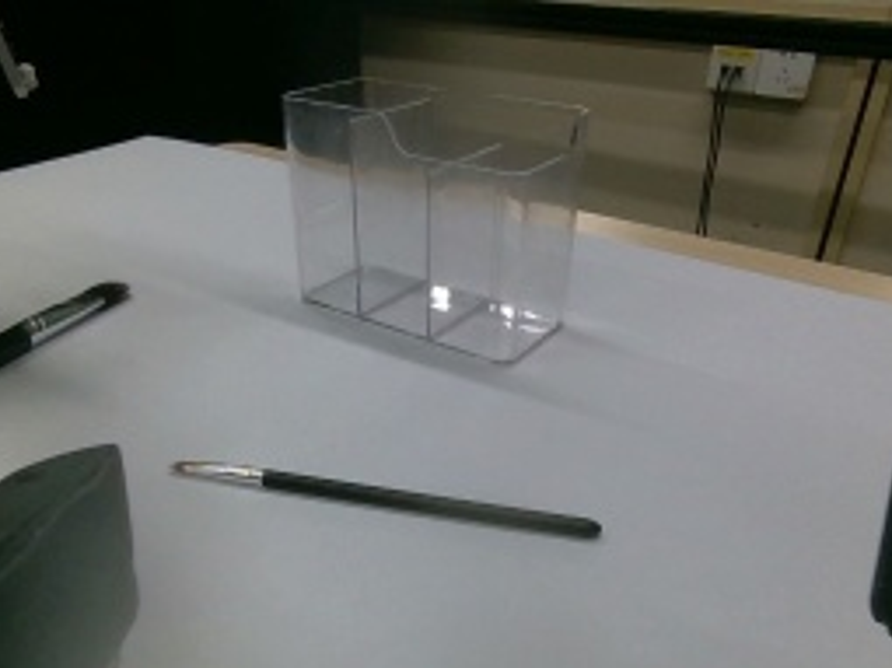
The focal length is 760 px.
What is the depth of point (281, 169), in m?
0.595
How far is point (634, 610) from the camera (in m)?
0.218
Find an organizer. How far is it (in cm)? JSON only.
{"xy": [435, 169], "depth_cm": 30.6}
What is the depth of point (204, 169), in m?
0.595
